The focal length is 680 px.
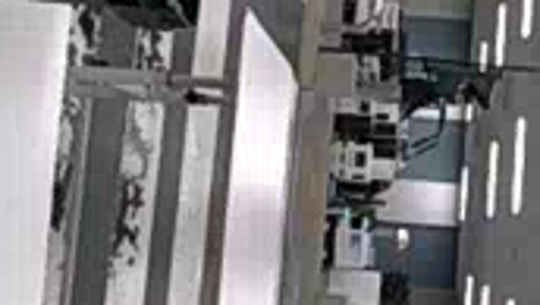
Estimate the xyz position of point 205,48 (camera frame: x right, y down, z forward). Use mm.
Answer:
(-318, -542, 3641)

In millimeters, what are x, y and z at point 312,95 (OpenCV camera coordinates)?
(477, -603, 7270)

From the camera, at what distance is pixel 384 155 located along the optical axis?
1052.0 cm

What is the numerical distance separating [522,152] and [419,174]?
5.299m

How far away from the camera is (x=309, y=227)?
7.639m

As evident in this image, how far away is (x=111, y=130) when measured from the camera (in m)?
2.597

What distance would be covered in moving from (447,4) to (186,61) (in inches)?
430.96

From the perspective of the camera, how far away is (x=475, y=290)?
11.598 m

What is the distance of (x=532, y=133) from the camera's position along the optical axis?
26.738ft

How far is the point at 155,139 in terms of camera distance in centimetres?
303.0

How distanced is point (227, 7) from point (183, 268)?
149.5 cm

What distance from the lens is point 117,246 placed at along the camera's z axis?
8.930 feet

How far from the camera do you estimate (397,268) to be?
13.003m

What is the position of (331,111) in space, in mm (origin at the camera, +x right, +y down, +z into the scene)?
(777, -501, 8332)

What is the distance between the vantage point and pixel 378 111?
1008.7 centimetres
